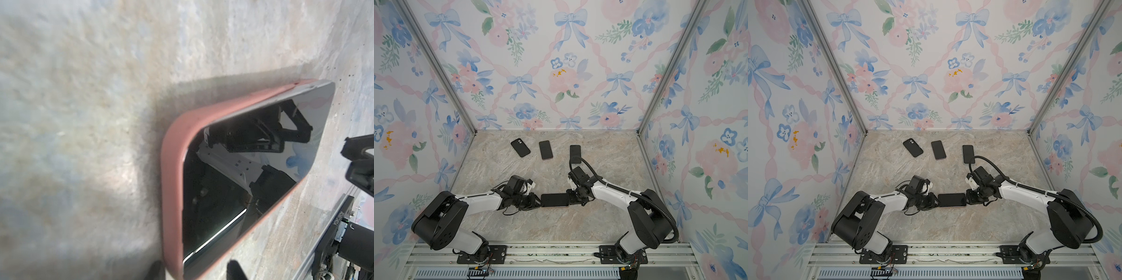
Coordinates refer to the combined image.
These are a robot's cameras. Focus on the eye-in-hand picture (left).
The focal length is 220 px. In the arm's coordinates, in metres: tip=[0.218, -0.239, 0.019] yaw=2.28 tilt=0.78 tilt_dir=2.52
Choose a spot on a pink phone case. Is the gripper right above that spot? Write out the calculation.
Pink phone case: at (170, 182)
Going straight down, the gripper lands at: (192, 272)
Gap right in the image ≈ -0.010 m
Gap up in the image ≈ 0.043 m
Image right, in the arm's axes = (cos(yaw), sin(yaw)) = (cos(2.28), sin(2.28)) = (-0.651, 0.759)
Image up, in the arm's axes = (-sin(yaw), cos(yaw)) = (-0.759, -0.651)
Move = gap right × image right + gap up × image up = -0.010 × (-0.651, 0.759) + 0.043 × (-0.759, -0.651) = (-0.026, -0.036) m
Target = tip + move = (0.218, -0.239) + (-0.026, -0.036) = (0.192, -0.275) m
Distance to move = √((-0.026)² + (-0.036)²) = 0.044 m
Lined up (within 0.02 m)? 0.044 ≥ 0.02, so no
